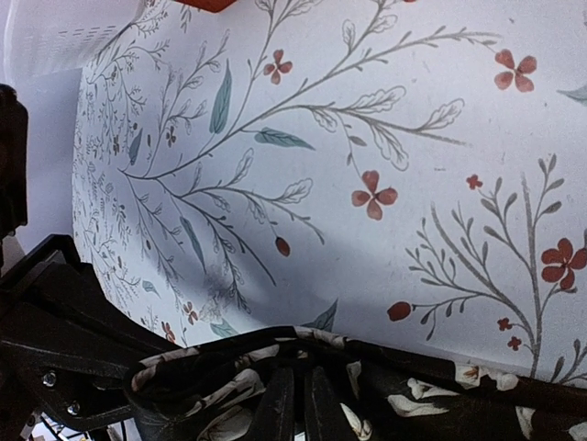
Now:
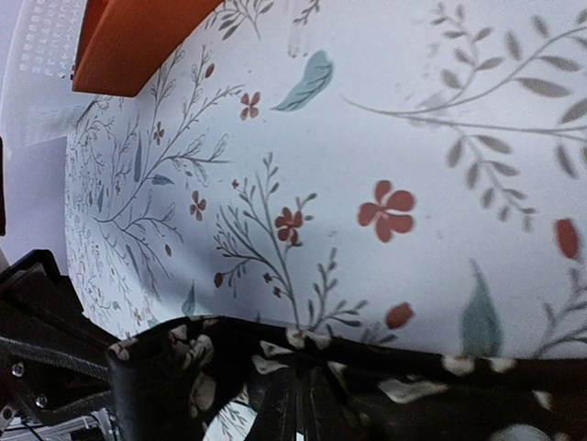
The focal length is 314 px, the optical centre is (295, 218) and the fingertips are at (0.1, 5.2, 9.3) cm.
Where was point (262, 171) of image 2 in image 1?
[535, 177]
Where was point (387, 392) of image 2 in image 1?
out of view
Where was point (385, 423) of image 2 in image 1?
out of view
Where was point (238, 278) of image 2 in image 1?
[444, 316]
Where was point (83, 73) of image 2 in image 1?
out of view
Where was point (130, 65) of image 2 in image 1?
out of view
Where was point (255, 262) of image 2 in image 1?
[489, 301]
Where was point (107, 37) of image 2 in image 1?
out of view
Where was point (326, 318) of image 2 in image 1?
[573, 378]
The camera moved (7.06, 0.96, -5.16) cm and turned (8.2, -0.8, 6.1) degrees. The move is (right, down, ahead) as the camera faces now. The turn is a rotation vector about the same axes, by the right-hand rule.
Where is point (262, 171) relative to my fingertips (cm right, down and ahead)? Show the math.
In image 1: (535, 177)
Lens distortion: too large to triangulate
Depth by eye ≈ 11.3 cm
Right of the camera = (x - centre x) × depth / focal length = (262 - 295) × 11.3 / 314 = -1.2 cm
Down from the camera = (y - centre y) × depth / focal length = (171 - 218) × 11.3 / 314 = -1.7 cm
From the fingertips = (right, down, depth) - fingertips = (-1.2, -1.7, 11.3) - (0.1, 5.2, 9.3) = (-1.3, -6.9, 2.0) cm
Between the fingers? no
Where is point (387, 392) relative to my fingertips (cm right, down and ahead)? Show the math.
In image 1: out of view, so can't triangulate
Depth by eye ≈ 7.5 cm
Right of the camera ≈ 2.6 cm
Down from the camera ≈ 4.8 cm
From the fingertips = (right, down, depth) - fingertips = (2.6, 4.8, 7.5) - (0.1, 5.2, 9.3) = (2.5, -0.4, -1.8) cm
Between the fingers? maybe
